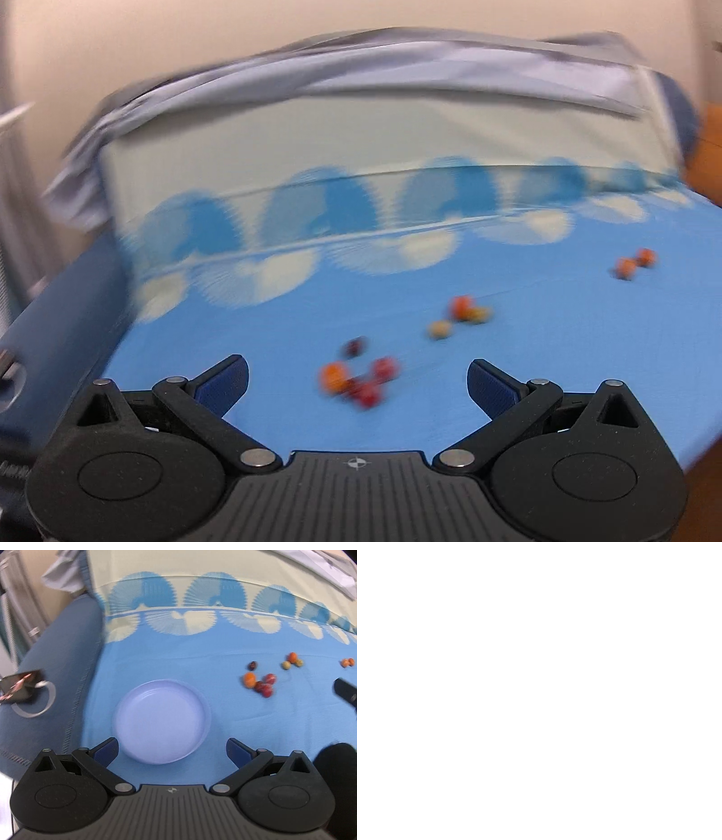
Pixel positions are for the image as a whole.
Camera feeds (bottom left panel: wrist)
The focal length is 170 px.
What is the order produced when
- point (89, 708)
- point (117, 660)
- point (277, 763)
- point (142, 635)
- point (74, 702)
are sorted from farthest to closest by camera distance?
1. point (142, 635)
2. point (117, 660)
3. point (89, 708)
4. point (74, 702)
5. point (277, 763)

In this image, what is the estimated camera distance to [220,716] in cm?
35.8

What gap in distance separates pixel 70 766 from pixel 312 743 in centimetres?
45.9

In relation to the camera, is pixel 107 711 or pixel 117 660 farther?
pixel 117 660

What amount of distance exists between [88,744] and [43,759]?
28.4 cm

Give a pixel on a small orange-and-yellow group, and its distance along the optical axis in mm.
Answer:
(292,660), 423 mm

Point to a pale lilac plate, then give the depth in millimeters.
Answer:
(133, 702), 380 millimeters

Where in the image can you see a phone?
[16,687]

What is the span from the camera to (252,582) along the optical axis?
507 mm

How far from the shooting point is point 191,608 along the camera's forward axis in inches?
23.41

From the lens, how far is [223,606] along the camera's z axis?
0.593 meters

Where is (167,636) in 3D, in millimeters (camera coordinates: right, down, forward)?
(-22, -215, 541)

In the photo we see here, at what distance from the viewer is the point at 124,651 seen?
0.513 m

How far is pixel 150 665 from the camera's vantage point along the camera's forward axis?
1.533 ft

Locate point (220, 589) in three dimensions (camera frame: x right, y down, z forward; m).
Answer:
(0.190, -0.439, 0.539)

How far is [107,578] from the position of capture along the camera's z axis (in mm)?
472

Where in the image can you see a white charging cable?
[52,695]

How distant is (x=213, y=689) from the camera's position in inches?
15.94

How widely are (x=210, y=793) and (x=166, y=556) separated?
0.679 m

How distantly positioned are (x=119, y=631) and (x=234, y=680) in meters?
0.456

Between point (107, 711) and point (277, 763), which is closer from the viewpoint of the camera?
point (277, 763)
